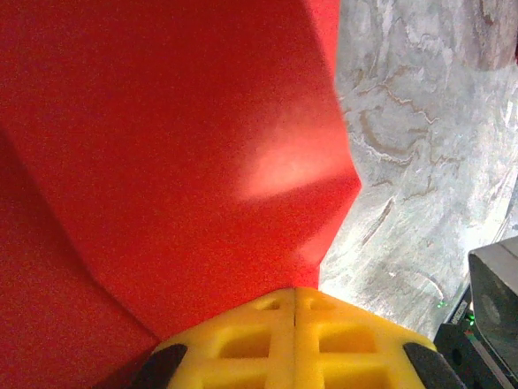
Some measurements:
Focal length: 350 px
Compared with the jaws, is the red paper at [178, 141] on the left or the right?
Looks like left.
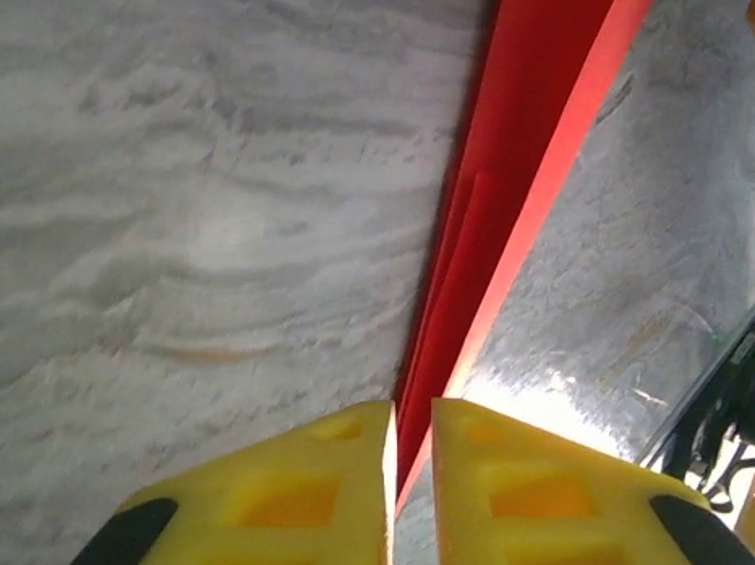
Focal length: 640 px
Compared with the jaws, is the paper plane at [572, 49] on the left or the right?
Looks like right.
